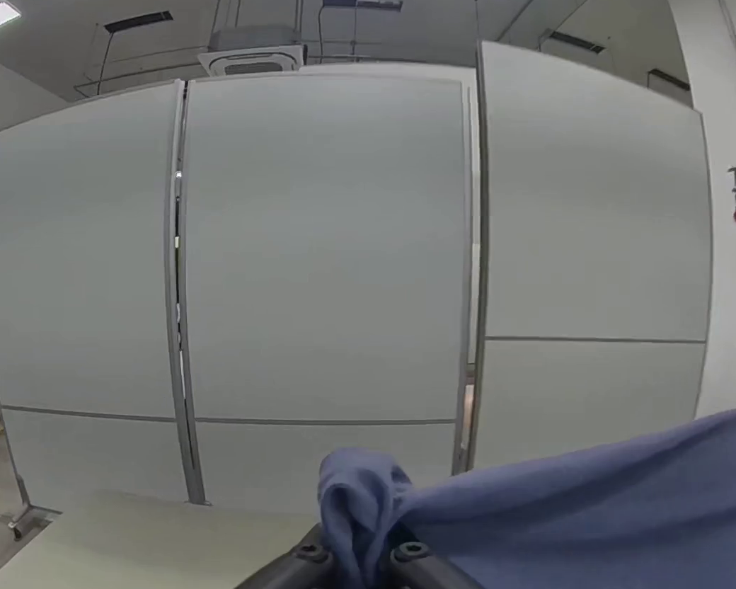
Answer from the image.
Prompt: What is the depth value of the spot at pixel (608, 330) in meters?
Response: 1.38 m

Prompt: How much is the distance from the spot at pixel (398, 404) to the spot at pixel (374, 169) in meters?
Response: 0.80 m

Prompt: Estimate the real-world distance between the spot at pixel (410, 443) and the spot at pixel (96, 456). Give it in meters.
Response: 1.24 m

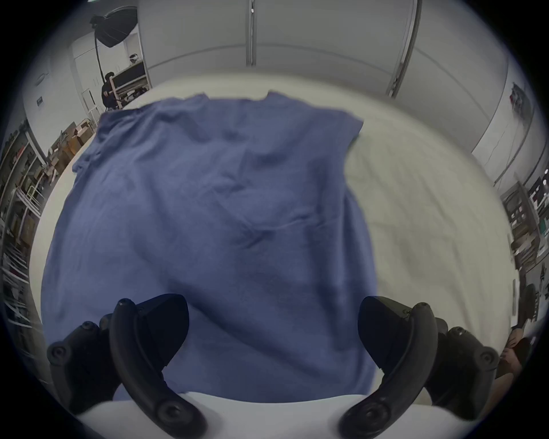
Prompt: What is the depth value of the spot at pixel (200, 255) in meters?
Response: 0.12 m

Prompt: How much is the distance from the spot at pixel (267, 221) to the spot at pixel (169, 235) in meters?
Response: 0.09 m

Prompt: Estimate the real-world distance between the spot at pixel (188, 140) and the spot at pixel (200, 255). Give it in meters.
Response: 0.16 m

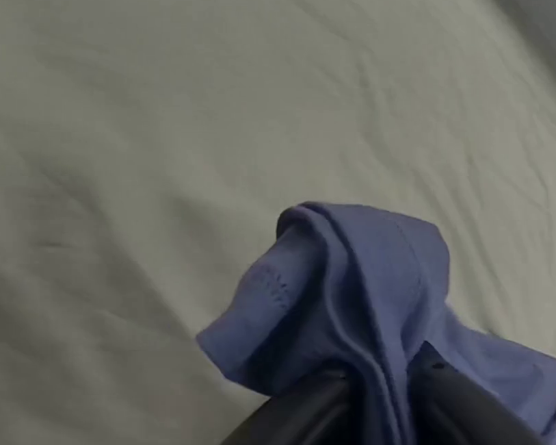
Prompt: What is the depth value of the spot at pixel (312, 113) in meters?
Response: 0.26 m

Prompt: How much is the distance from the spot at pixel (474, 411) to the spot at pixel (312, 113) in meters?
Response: 0.23 m

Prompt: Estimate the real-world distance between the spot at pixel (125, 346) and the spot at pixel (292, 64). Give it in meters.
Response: 0.21 m

